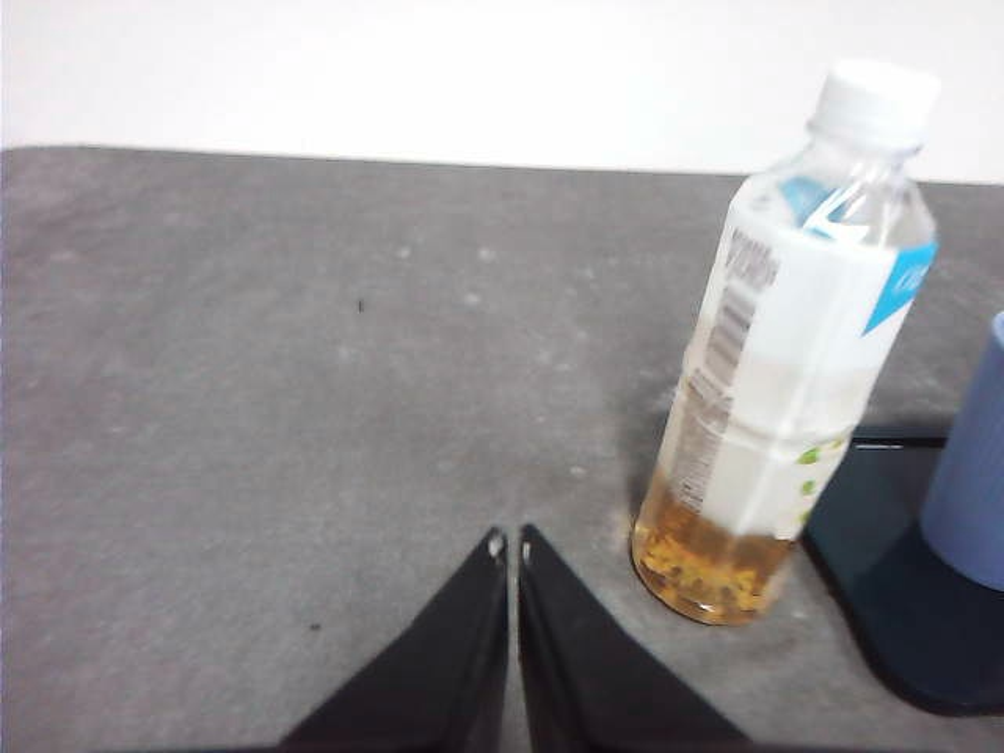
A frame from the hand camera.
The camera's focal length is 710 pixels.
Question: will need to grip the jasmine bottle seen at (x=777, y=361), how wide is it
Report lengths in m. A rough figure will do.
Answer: 0.06 m

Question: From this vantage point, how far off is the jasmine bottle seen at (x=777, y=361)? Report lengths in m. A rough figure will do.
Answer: 0.22 m

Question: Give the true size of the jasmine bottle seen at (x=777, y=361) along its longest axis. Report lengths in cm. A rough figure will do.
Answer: 21 cm

